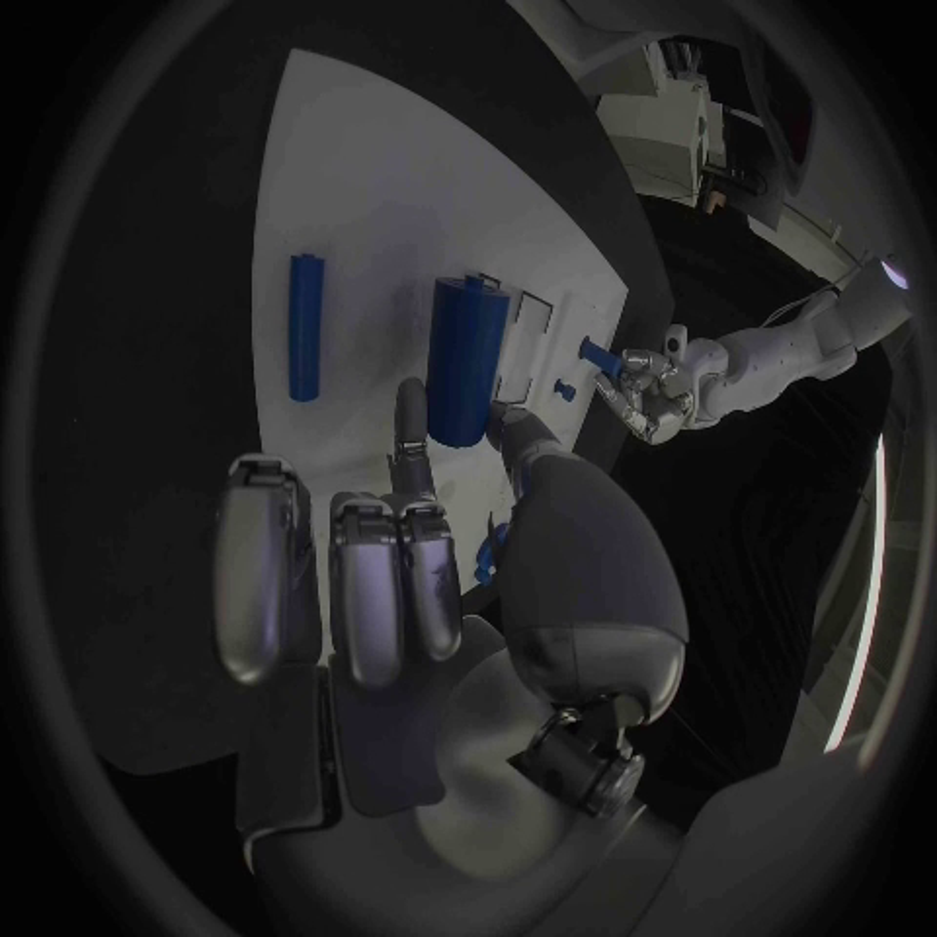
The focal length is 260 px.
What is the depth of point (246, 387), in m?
0.094
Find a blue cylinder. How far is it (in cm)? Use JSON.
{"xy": [469, 317], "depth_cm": 9.8}
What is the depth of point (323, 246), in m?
0.089
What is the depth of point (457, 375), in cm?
10.7
